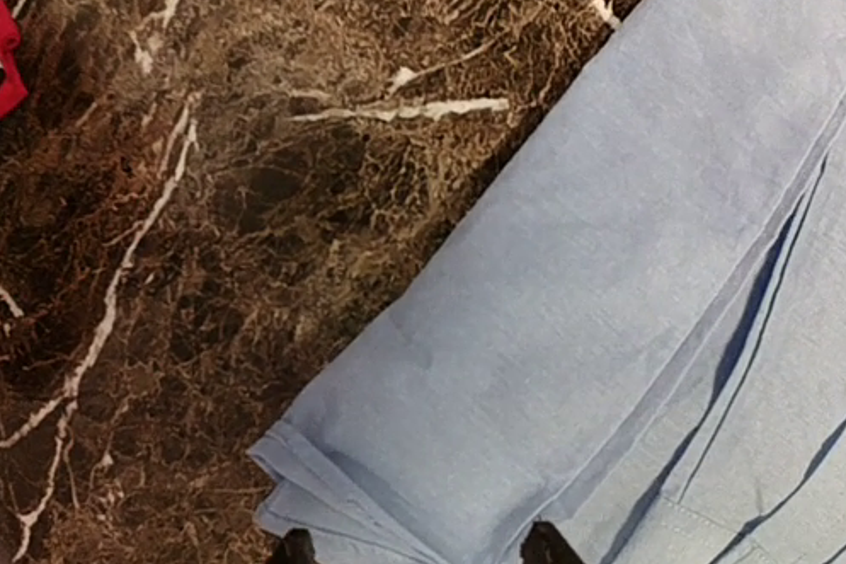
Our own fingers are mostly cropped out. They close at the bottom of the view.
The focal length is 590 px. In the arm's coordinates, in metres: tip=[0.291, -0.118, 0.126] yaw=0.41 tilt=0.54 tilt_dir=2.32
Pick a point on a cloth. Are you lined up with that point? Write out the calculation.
Cloth: at (681, 346)
Going straight down, the gripper lands at: (476, 433)
Offset right in the picture ≈ 0.071 m
Offset up in the picture ≈ 0.025 m
Picture right, in the arm's axes = (cos(yaw), sin(yaw)) = (cos(0.41), sin(0.41)) = (0.917, 0.399)
Picture up, in the arm's axes = (-sin(yaw), cos(yaw)) = (-0.399, 0.917)
Move = offset right * picture right + offset up * picture up = 0.071 * (0.917, 0.399) + 0.025 * (-0.399, 0.917) = (0.055, 0.051) m
Goal = tip + move = (0.291, -0.118) + (0.055, 0.051) = (0.346, -0.067) m
Distance to move = sqrt(0.055^2 + 0.051^2) = 0.075 m
Lined up (within 0.02 m)? 0.075 >= 0.02, so no
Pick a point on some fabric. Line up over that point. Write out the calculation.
Fabric: at (0, 26)
Going straight down, the gripper lands at: (476, 433)
Offset right in the picture ≈ -0.250 m
Offset up in the picture ≈ 0.193 m
Picture right, in the arm's axes = (cos(yaw), sin(yaw)) = (cos(0.41), sin(0.41)) = (0.917, 0.399)
Picture up, in the arm's axes = (-sin(yaw), cos(yaw)) = (-0.399, 0.917)
Move = offset right * picture right + offset up * picture up = -0.250 * (0.917, 0.399) + 0.193 * (-0.399, 0.917) = (-0.306, 0.077) m
Goal = tip + move = (0.291, -0.118) + (-0.306, 0.077) = (-0.015, -0.041) m
Distance to move = sqrt((-0.306)^2 + 0.077^2) = 0.316 m
Lined up already (within 0.02 m)? 0.316 >= 0.02, so no
